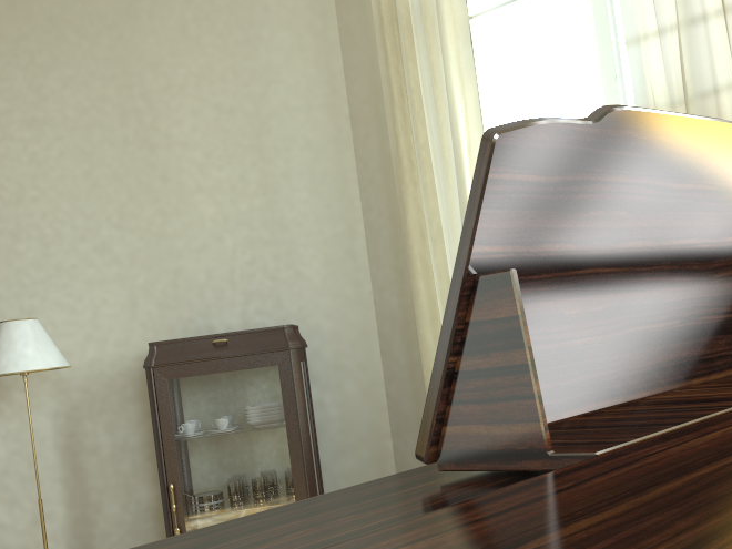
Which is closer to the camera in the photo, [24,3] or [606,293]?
[606,293]

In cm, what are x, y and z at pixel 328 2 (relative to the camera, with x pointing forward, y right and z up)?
(482, -18, 131)

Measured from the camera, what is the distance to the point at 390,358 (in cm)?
465

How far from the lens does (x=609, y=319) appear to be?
0.90m

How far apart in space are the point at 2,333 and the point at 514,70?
2.50 meters

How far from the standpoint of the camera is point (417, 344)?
4.53 metres

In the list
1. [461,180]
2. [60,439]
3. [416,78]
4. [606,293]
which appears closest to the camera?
[606,293]

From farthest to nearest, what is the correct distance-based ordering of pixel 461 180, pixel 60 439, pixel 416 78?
pixel 60 439, pixel 416 78, pixel 461 180

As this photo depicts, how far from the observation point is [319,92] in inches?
188

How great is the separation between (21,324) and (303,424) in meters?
1.25

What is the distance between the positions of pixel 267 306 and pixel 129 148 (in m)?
1.00

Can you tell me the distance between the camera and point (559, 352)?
858mm

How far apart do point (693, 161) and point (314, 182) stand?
153 inches

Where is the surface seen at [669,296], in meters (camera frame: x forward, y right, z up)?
(0.98, 0.31, -0.02)

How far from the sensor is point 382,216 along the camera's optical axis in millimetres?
4655

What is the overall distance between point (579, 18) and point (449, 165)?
0.87 m

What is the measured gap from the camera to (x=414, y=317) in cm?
454

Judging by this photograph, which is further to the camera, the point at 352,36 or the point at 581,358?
the point at 352,36

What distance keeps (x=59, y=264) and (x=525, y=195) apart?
428 centimetres

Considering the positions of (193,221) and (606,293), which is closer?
(606,293)

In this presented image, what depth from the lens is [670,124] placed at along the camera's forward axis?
2.86 feet

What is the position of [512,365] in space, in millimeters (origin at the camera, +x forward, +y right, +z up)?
(713, 108, -67)

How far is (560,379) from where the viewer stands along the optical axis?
87 centimetres
